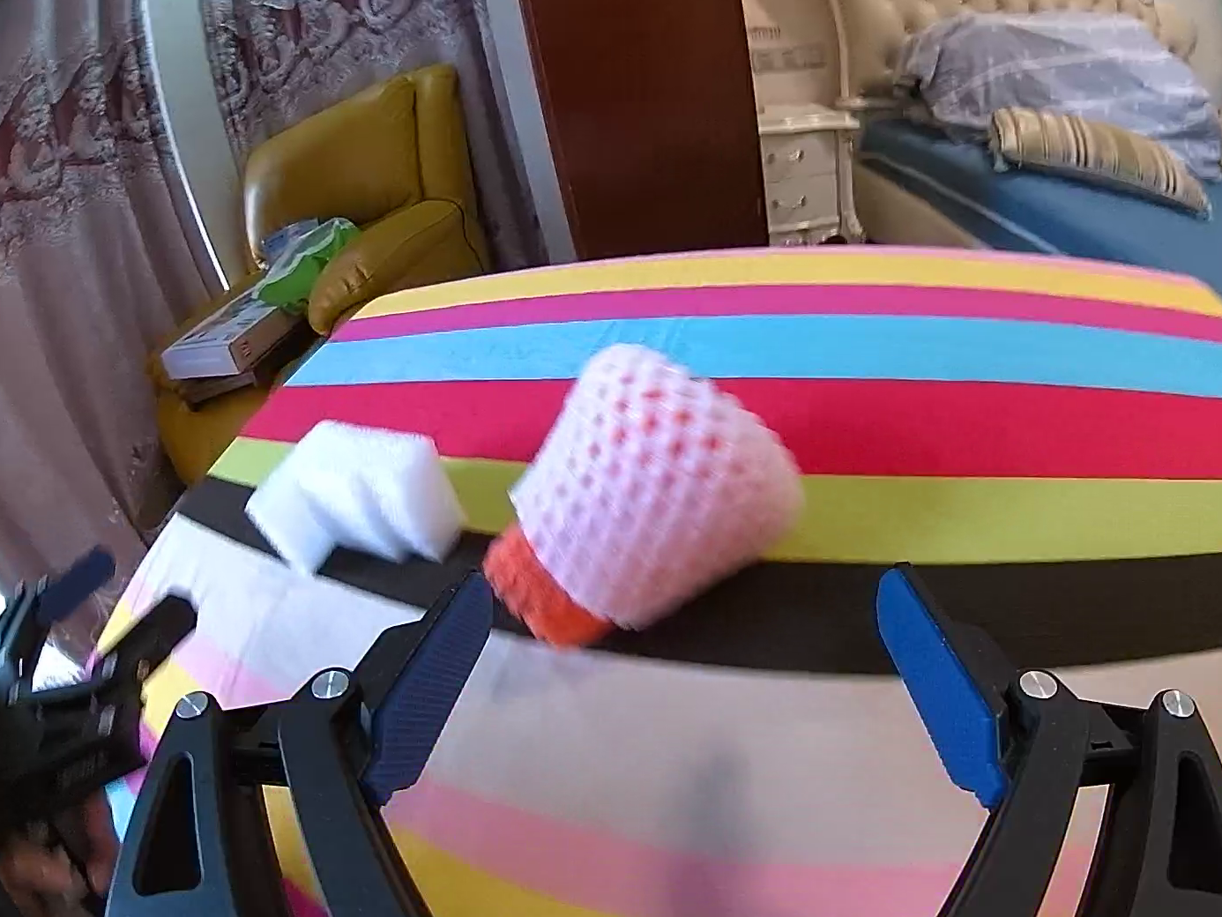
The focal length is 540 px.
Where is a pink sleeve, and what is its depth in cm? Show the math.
Position in the image: (656, 493)
Edges: (585, 609), (722, 391)
Apparent span = √((722 - 585)² + (609 - 391)²) = 257 px
Real span ≈ 7.0 cm
Distance from the camera = focal length · real span / apparent span = 540 · 7.0 / 257 = 14.7 cm
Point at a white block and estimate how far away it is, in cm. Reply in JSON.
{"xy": [365, 502], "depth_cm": 17.9}
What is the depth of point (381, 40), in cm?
120.2
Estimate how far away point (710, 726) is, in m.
0.142
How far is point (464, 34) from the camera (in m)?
1.216
